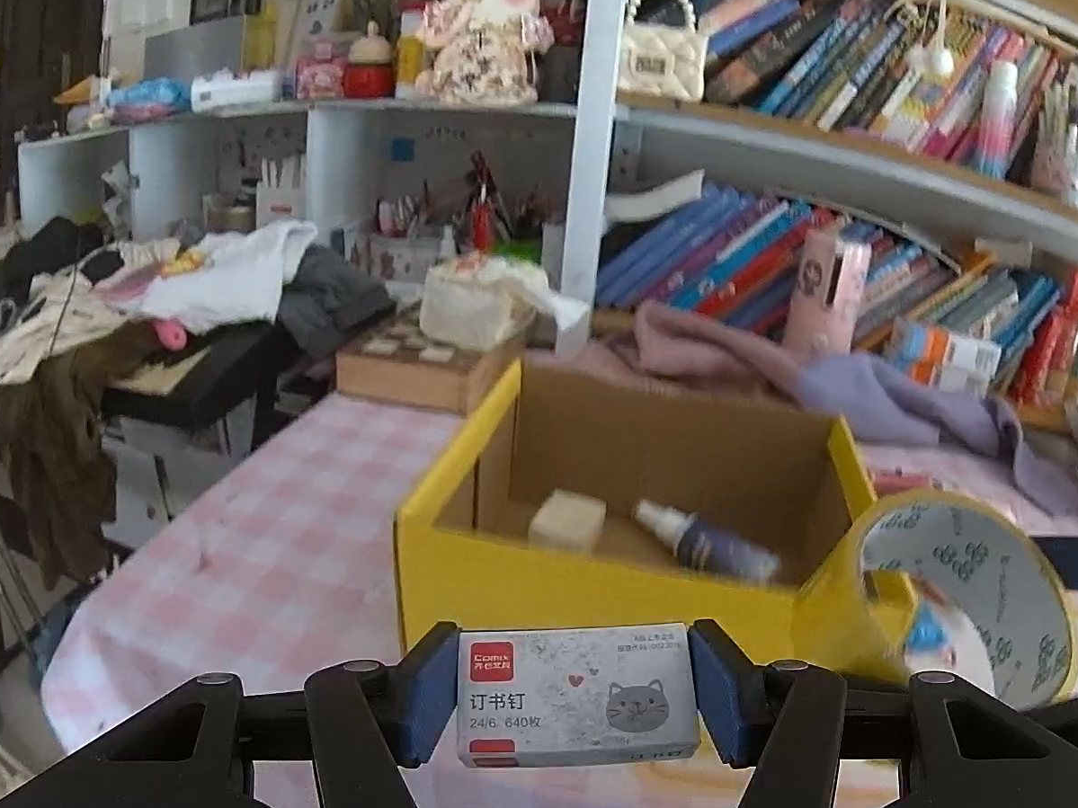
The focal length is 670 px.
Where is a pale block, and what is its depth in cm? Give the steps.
Position in the image: (567, 521)
Endpoints: (533, 514), (604, 528)
Apparent size = sqrt((604 - 533)**2 + (528 - 514)**2) = 72 px
Real size ~ 5.0 cm
Depth = focal length * real size / apparent size = 670 * 5.0 / 72 = 46.5 cm
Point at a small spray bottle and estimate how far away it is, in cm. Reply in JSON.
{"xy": [705, 544], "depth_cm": 45.5}
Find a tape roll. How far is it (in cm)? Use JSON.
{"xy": [960, 592], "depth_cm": 21.2}
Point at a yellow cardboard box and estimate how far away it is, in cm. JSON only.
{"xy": [579, 587], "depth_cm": 28.7}
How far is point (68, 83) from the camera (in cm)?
104.3
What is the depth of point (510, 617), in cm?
30.3
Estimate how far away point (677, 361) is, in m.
0.72
